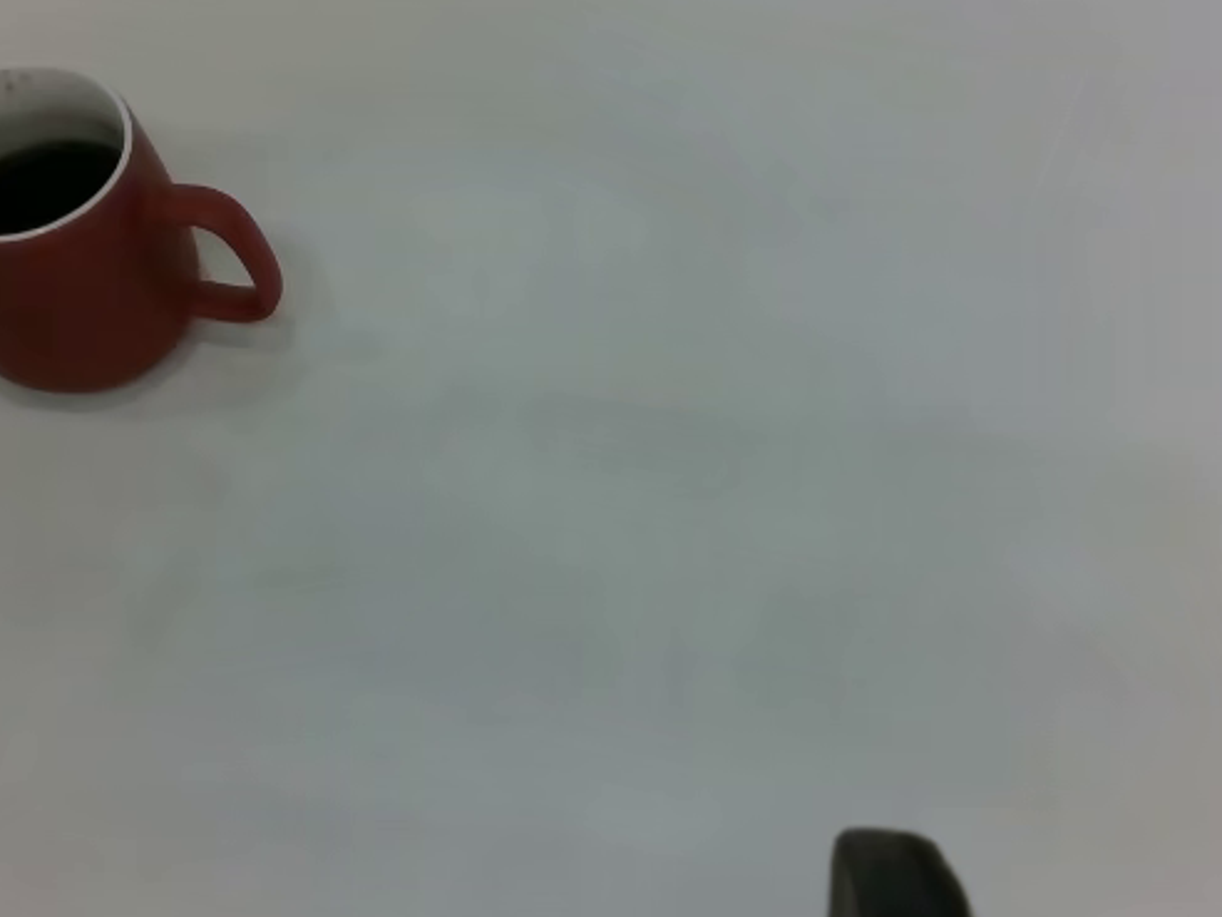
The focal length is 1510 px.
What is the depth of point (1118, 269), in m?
0.606
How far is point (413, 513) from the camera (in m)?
0.553
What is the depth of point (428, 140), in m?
0.640
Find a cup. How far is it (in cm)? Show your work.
Location: (58, 234)
Opposite edges: (7, 70), (147, 372)
Size in pixels = √((147 − 7)² + (372 − 70)²) = 333 px
Real size ≈ 11.7 cm
Depth = focal length × real size / size in pixels = 1510 × 11.7 / 333 = 53.1 cm
